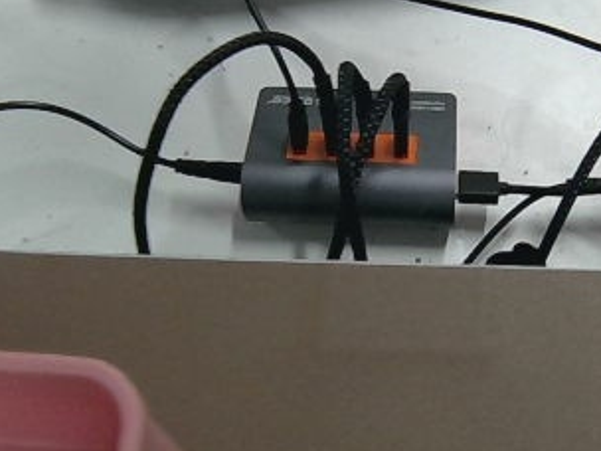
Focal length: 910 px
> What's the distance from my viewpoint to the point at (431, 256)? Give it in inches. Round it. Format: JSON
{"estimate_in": 16}
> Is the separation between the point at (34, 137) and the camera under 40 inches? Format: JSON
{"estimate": true}
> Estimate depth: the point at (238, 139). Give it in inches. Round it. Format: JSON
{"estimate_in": 18}
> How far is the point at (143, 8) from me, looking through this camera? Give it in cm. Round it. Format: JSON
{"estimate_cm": 48}
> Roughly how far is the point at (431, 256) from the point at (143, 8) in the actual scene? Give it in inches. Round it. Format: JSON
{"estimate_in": 8}
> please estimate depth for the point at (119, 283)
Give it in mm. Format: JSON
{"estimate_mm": 314}
